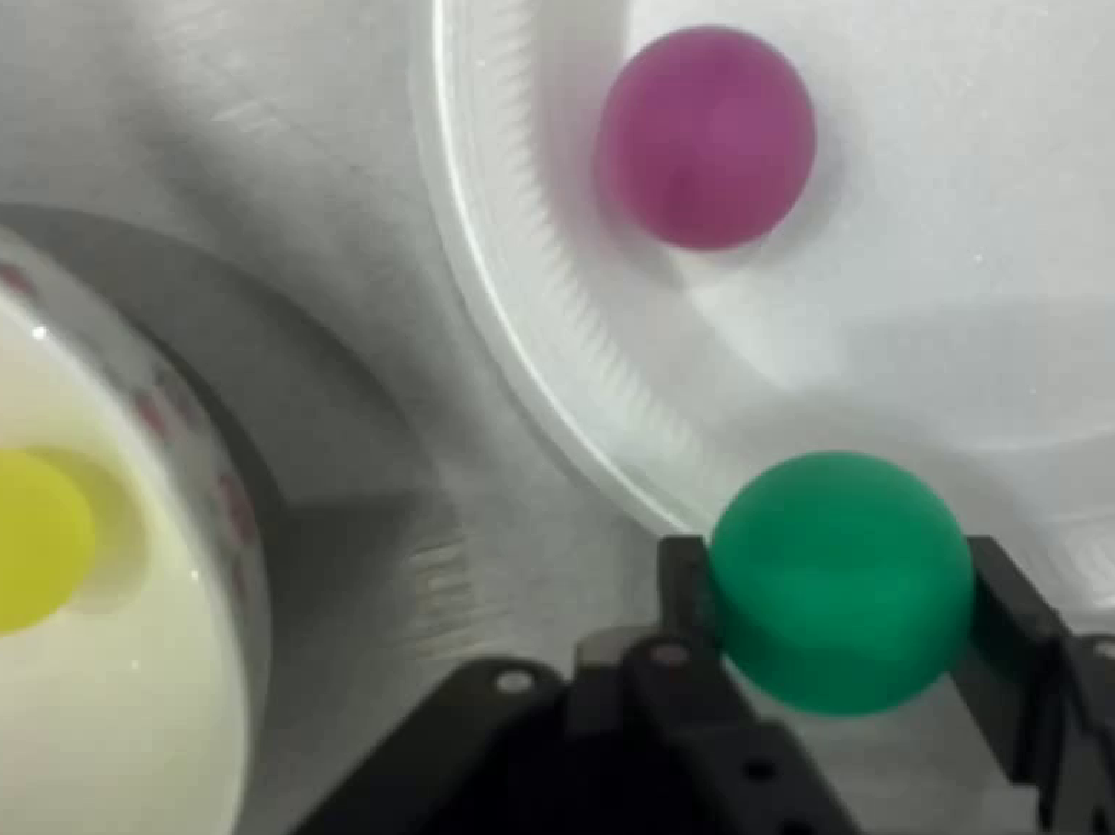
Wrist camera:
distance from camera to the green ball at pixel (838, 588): 14.7 cm
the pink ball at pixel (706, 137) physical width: 4.1 cm
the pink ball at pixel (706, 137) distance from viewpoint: 18.8 cm
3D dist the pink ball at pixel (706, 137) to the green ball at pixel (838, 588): 8.8 cm
